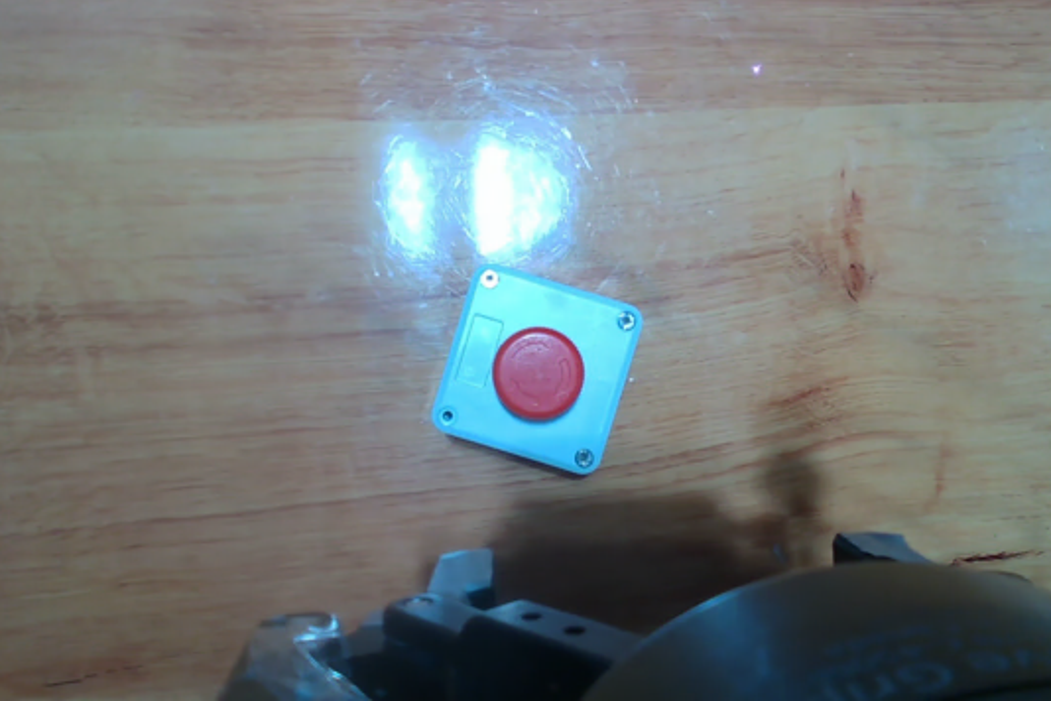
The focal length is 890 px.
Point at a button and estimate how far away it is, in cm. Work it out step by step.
Position in the image: (540, 373)
Opposite edges: (523, 418), (552, 330)
Span in the image = sqrt((552 - 523)^2 + (418 - 330)^2) = 93 px
True span: about 3.6 cm
Distance from the camera = focal length * true span / span in the image = 890 * 3.6 / 93 = 34.5 cm
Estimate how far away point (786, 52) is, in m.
0.42
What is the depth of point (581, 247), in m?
0.43
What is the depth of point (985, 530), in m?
0.43
